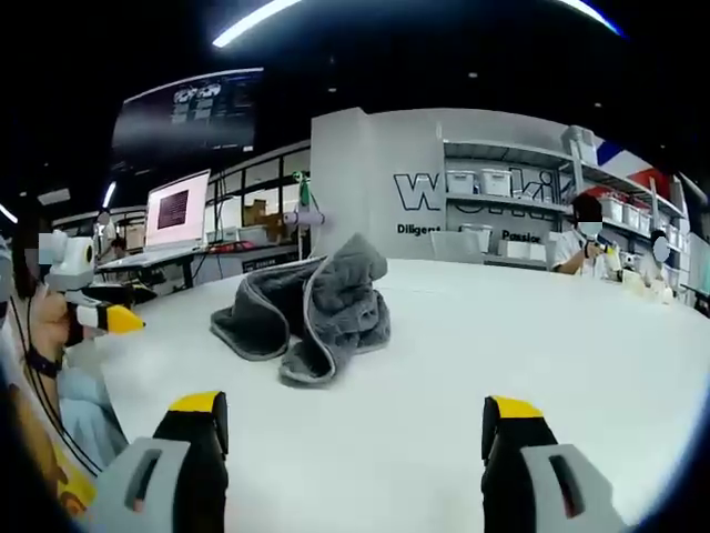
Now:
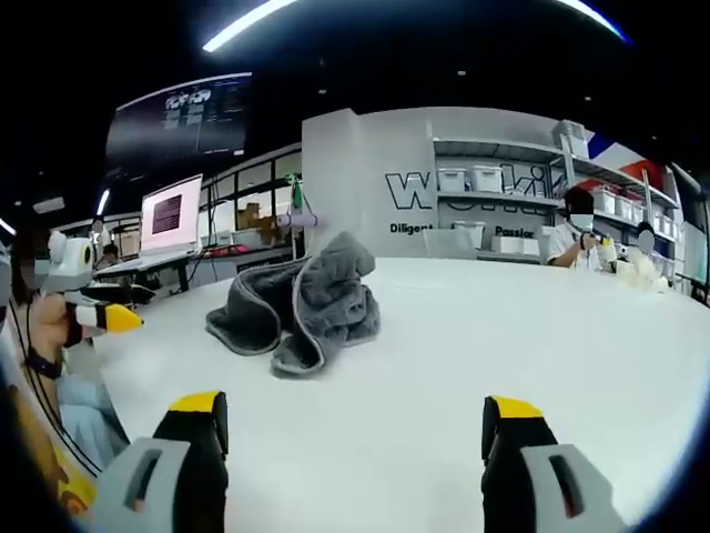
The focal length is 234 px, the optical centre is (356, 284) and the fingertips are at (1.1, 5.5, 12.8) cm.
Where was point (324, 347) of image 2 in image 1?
[336, 356]
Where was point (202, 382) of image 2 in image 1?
[203, 382]
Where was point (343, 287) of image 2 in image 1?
[356, 292]
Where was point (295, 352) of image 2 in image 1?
[305, 360]
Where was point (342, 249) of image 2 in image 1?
[355, 253]
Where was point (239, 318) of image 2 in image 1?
[245, 320]
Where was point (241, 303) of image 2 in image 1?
[248, 306]
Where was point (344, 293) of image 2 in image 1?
[357, 299]
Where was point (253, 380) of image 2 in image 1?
[259, 386]
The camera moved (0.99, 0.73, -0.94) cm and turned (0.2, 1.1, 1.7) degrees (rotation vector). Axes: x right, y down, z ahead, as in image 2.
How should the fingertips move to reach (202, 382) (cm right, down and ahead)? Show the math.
Same point in image 1: (203, 382)
Lens distortion: too large to triangulate
Estimated depth ≈ 19.4 cm
Right of the camera ≈ -16.5 cm
Down from the camera ≈ 10.4 cm
Offset = (right, down, depth) − fingertips = (-16.5, 10.4, 19.4) − (1.1, 5.5, 12.8) = (-17.6, 4.9, 6.6) cm
Between the fingers? no
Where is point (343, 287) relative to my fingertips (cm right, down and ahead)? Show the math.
Same point in image 1: (356, 292)
Lens distortion: small
With the camera's turn undone = (356, 292) rotated by (-0.2, -1.1, -1.7) degrees = (352, 293)
Shift in x = 352 − 343 = 9 px, too small to triangulate
Estimated depth ≈ 29.8 cm
Right of the camera = (x − centre x) × depth ÷ focal length = (343 − 356) × 29.8 ÷ 234 = -1.7 cm
Down from the camera = (y − centre y) × depth ÷ focal length = (287 − 284) × 29.8 ÷ 234 = 0.4 cm
Offset = (right, down, depth) − fingertips = (-1.7, 0.4, 29.8) − (1.1, 5.5, 12.8) = (-2.8, -5.1, 17.0) cm
Between the fingers? no
